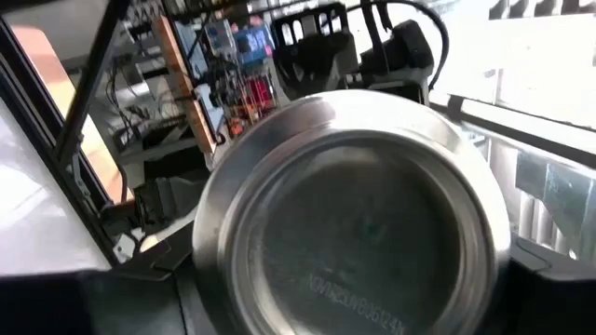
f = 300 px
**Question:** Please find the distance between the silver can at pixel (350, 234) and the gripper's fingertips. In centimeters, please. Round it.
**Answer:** approx. 4 centimeters

